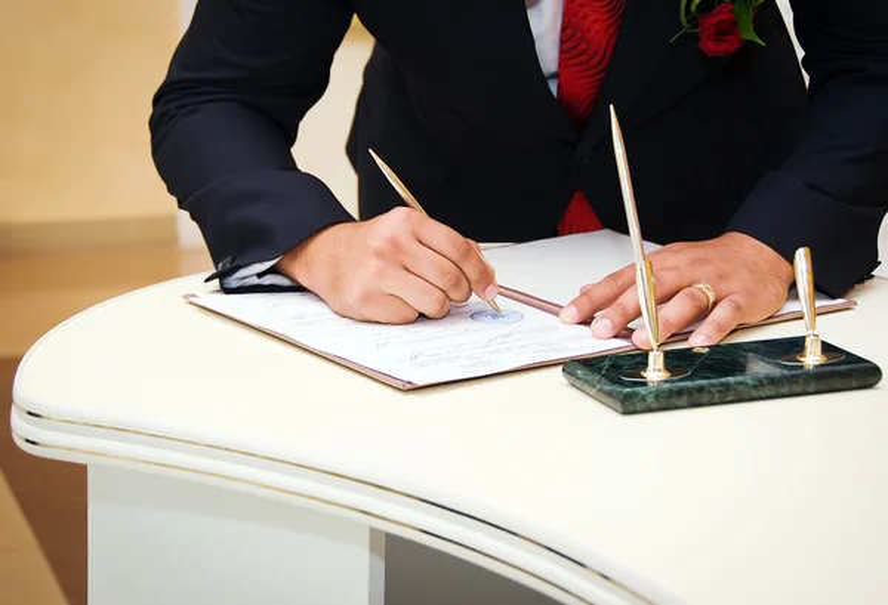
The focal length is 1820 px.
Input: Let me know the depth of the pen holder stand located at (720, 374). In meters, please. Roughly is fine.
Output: It's 1.1 m away.
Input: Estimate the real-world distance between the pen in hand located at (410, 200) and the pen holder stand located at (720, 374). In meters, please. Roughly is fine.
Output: The distance is about 0.3 m.
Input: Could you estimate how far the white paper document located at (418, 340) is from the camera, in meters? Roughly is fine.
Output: Roughly 1.2 m from the viewpoint.
